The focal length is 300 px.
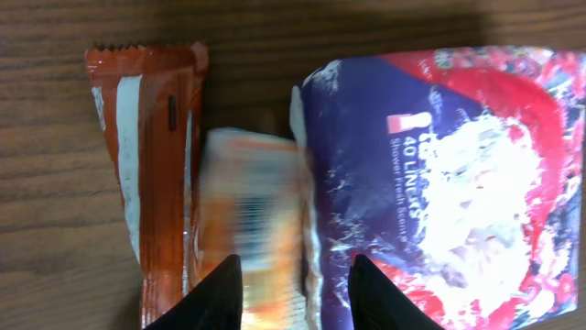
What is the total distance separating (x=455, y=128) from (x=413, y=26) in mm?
85

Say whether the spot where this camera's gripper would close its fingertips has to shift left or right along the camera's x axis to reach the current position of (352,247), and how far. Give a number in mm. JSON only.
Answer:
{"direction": "right", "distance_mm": 22}

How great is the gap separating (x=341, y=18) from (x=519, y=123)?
3.74 inches

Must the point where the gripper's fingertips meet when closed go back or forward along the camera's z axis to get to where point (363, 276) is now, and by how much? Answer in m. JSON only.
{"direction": "back", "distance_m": 0.018}

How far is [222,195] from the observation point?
10.9 centimetres

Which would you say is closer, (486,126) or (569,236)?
(486,126)

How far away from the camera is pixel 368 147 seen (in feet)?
0.34

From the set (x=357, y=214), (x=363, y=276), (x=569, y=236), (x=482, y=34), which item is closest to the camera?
(x=363, y=276)

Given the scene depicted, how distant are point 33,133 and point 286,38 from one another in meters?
0.12

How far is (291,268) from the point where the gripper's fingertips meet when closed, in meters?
0.02

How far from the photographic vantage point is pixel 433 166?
10.5 centimetres

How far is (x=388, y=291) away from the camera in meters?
0.07

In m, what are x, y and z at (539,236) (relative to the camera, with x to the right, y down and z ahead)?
(0.103, 0.030, 0.124)

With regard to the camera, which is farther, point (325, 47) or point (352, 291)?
point (325, 47)

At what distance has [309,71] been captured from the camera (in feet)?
0.50

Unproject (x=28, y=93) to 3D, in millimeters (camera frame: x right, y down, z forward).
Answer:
(-117, -32, 129)

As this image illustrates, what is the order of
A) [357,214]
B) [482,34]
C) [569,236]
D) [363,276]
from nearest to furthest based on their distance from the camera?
[363,276] → [357,214] → [569,236] → [482,34]

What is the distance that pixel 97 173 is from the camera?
0.459ft

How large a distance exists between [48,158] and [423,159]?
161 millimetres

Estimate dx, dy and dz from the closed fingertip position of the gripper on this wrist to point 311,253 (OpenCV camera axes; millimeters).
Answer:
(7, 1, 22)

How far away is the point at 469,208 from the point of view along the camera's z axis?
0.11 m

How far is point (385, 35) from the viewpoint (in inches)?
6.24

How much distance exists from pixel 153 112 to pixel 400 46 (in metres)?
0.13

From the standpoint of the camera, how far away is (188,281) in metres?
0.12

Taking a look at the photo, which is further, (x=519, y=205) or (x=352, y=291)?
(x=519, y=205)

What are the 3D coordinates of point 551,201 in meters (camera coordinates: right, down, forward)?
(0.107, 0.015, 0.123)
